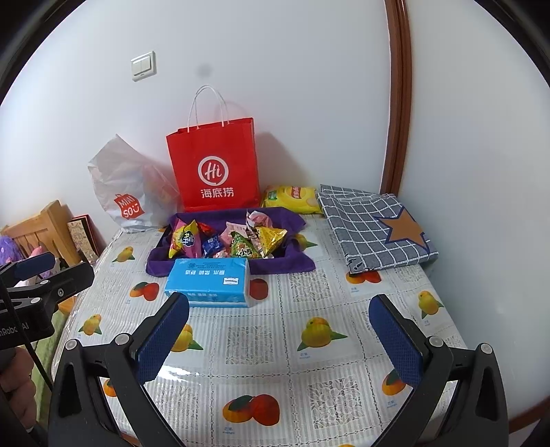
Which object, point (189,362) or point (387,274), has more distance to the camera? Point (387,274).
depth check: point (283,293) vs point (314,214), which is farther Point (314,214).
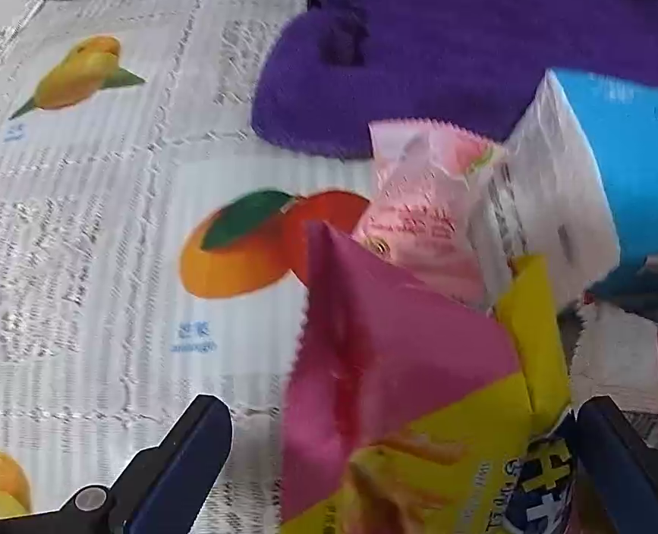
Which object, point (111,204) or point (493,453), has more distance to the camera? Point (111,204).
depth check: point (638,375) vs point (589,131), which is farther Point (589,131).
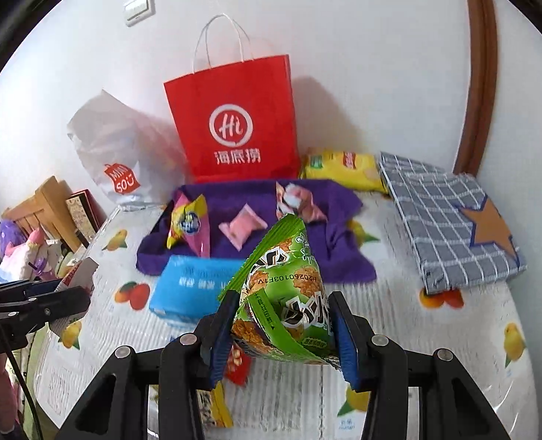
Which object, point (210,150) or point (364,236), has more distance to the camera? Point (210,150).
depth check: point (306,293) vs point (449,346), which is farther Point (449,346).
